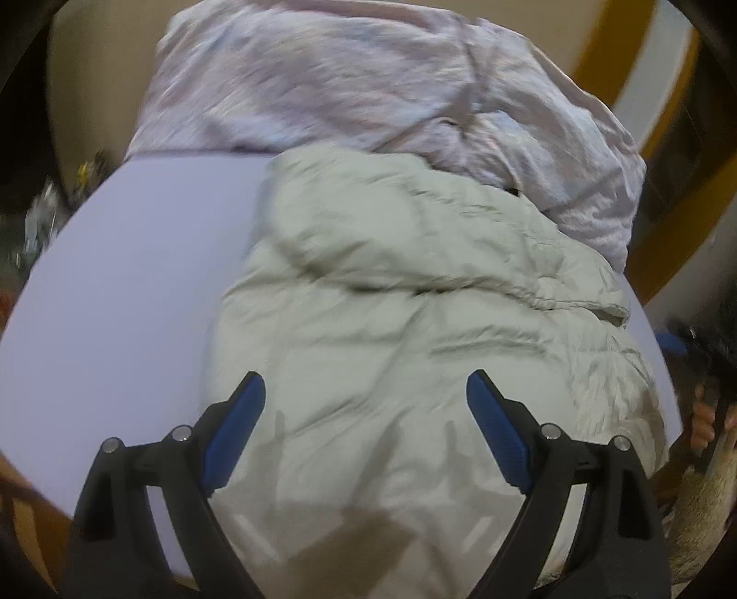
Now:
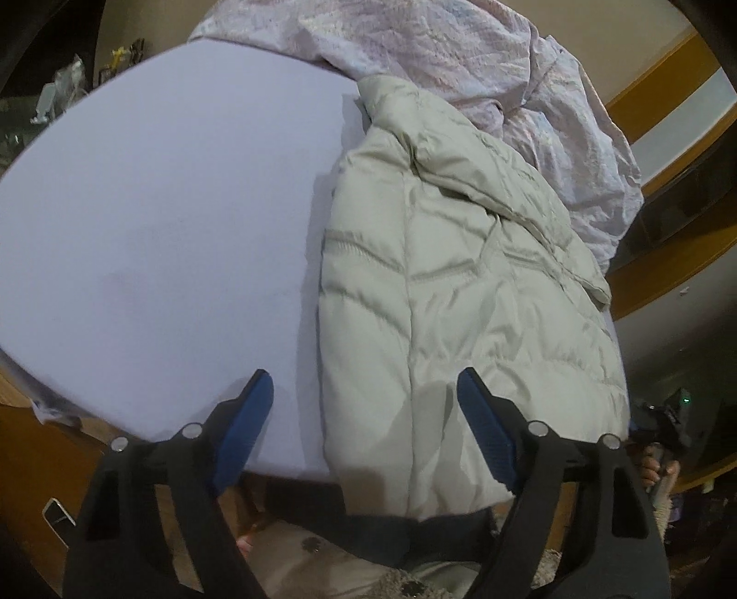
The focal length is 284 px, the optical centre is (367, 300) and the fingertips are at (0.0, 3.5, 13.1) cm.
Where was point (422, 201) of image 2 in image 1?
[302, 327]
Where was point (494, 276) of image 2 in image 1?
[399, 401]
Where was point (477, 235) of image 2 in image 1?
[384, 343]
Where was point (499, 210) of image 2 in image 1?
[430, 284]
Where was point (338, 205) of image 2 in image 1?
[207, 373]
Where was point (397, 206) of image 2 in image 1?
[270, 347]
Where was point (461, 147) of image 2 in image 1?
[366, 222]
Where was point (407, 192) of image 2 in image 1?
[288, 319]
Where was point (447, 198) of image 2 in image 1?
[352, 299]
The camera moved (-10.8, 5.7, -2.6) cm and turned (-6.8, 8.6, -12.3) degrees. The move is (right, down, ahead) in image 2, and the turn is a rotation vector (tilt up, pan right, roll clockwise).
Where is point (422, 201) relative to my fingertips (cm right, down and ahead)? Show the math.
In image 1: (302, 327)
Lens distortion: small
With the camera's turn undone = (302, 327) rotated by (6.8, -8.6, 12.3) degrees = (255, 274)
Parallax in x = 255 - 422 = -167 px
Pixels from centre = 255 - 367 = -112 px
Depth = (focal length * move right - pixels from centre * move ahead) / parallax = (284 * (-10.8) - (-112) * (-2.6)) / (-167) = (-3067.2 - 291.2) / (-167) = -3358.4 / (-167) = 20.1 cm
Right of the camera ≈ 4.2 cm
Down from the camera ≈ -7.5 cm
From the fingertips = (right, down, depth) - fingertips = (4.2, -7.5, 20.1) - (0.0, 3.5, 13.1) = (4.2, -11.0, 7.0) cm
Between the fingers? no
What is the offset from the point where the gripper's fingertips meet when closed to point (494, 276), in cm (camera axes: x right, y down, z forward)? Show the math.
In image 1: (399, 401)
Lens distortion: small
With the camera's turn undone = (399, 401) rotated by (6.8, -8.6, 12.3) degrees = (338, 364)
Parallax in x = 338 - 494 = -156 px
Pixels from centre = 338 - 367 = -29 px
Depth = (focal length * move right - pixels from centre * move ahead) / parallax = (284 * (-10.8) - (-29) * (-2.6)) / (-156) = (-3067.2 - 75.4) / (-156) = -3142.6 / (-156) = 20.1 cm
Right of the camera ≈ 9.8 cm
Down from the camera ≈ -1.9 cm
From the fingertips = (right, down, depth) - fingertips = (9.8, -1.9, 20.1) - (0.0, 3.5, 13.1) = (9.8, -5.4, 7.0) cm
Between the fingers? no
